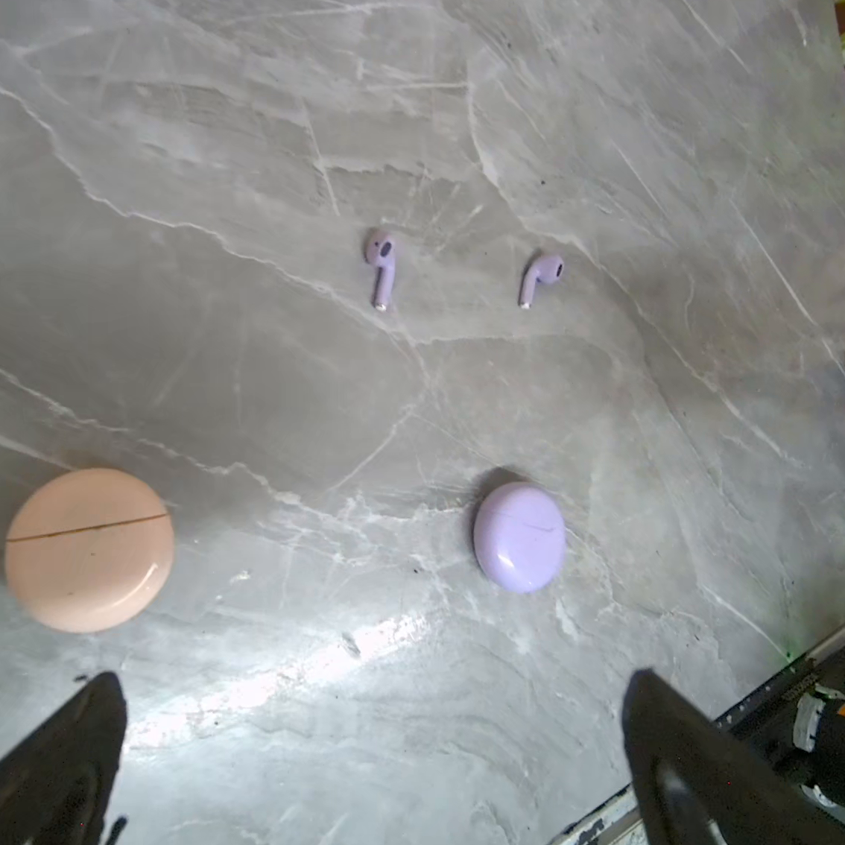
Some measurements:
with the earbud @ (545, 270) stationary, does the gripper need to move left to line up with it? Answer in JSON.
Answer:
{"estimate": false}
Tell me the move, in the camera's own directions (left/right, up/down, forward/back), that brings the round lavender charging case @ (520, 534) to where the earbud @ (545, 270) is. Report lengths in centimeters. Positive means right and up and forward. Answer in JSON.
Answer:
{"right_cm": 2.4, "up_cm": 12.6, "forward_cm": 3.3}
